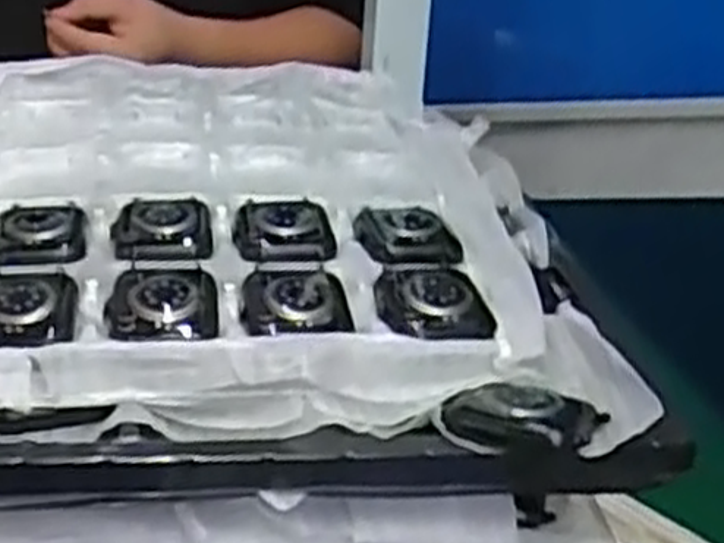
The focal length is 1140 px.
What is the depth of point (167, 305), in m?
0.387
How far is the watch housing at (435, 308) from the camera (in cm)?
40.7
